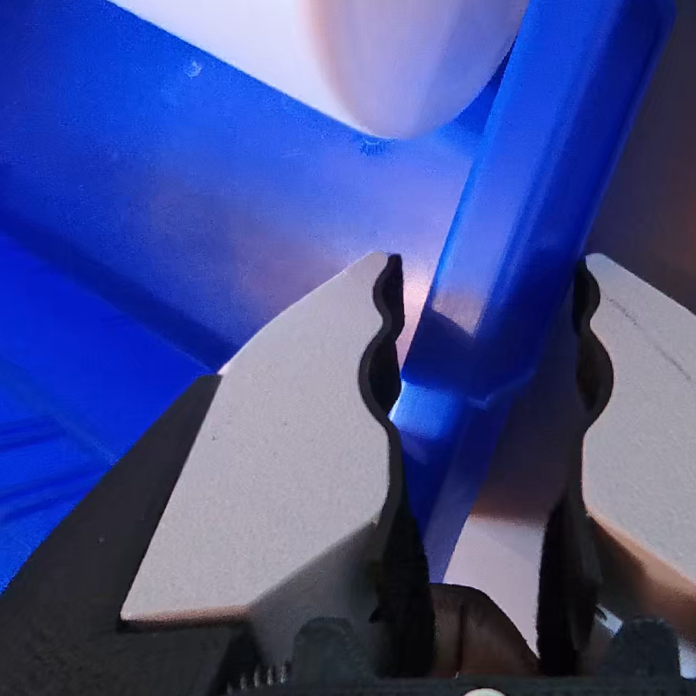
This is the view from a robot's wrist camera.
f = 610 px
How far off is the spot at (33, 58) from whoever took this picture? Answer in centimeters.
25.3 centimeters
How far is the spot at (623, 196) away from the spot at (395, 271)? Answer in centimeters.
5.9 centimeters
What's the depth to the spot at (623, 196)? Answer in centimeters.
13.2 centimeters
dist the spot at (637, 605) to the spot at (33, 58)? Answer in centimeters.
27.4 centimeters
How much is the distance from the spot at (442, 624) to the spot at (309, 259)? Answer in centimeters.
11.4 centimeters
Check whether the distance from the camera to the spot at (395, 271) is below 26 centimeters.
yes
